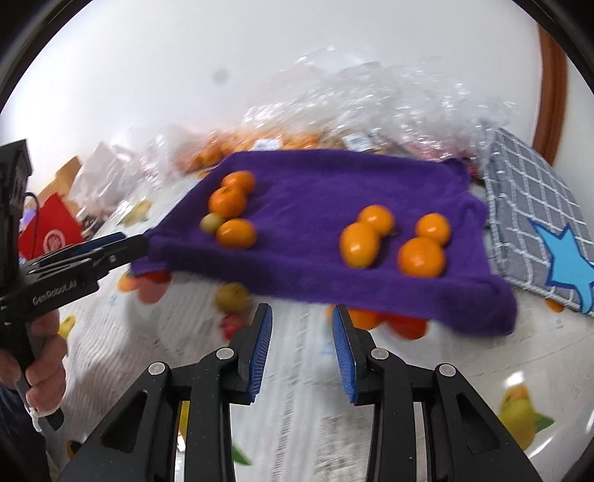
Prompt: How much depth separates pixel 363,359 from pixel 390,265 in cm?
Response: 12.2 cm

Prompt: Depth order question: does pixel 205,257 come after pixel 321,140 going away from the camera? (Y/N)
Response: N

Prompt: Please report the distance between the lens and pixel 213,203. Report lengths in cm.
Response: 24.4 cm

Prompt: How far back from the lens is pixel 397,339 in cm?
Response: 15.1 cm

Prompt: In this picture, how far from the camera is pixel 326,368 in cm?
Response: 14.3 cm

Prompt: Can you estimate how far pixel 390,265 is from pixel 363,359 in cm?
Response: 13.7 cm

